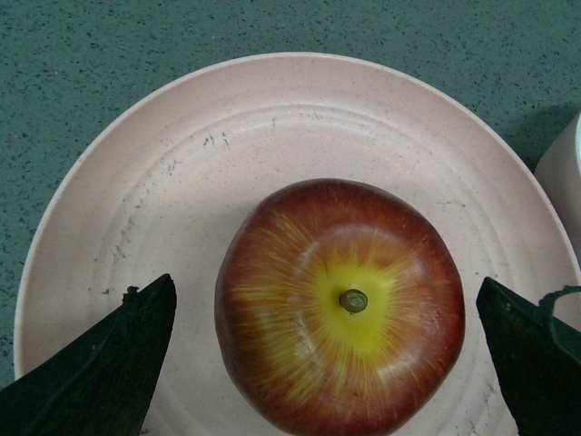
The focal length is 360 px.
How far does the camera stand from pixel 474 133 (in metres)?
0.174

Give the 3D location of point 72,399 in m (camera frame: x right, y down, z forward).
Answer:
(-0.037, 0.029, 0.060)

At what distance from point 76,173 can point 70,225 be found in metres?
0.021

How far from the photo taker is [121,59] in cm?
20.3

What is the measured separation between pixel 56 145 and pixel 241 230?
5.39 inches

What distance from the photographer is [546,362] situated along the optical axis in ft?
0.250

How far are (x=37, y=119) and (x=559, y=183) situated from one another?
0.256 m

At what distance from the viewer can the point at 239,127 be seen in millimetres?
180

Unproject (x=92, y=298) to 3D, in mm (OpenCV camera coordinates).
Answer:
(-80, 30, 146)

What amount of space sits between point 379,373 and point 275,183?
0.109 meters

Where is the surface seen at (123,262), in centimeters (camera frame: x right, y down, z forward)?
(-7.1, 1.7, 15.5)

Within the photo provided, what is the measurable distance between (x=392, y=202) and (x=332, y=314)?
0.120ft

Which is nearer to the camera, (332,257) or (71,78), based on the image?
(332,257)

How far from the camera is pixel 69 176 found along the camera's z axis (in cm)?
14.4

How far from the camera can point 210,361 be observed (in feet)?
0.483

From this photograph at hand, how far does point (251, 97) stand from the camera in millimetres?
179

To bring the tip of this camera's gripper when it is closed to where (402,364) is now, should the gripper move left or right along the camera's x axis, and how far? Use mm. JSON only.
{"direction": "right", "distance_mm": 18}

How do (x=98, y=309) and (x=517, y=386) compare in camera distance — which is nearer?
(x=517, y=386)

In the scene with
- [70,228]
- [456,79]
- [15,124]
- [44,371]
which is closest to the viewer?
[44,371]

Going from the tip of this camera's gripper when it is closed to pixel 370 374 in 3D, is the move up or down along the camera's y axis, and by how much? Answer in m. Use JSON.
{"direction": "down", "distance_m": 0.019}

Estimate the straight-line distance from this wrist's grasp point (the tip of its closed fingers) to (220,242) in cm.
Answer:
7.7

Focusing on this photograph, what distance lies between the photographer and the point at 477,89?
0.219m

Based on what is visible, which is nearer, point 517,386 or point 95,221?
point 517,386

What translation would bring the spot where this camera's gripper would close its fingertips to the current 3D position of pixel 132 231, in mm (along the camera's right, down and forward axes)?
(-80, -15, 57)

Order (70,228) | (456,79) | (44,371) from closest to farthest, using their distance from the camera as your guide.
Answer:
(44,371) < (70,228) < (456,79)

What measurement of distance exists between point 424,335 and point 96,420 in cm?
7.5

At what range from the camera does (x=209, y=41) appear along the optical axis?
0.213 m
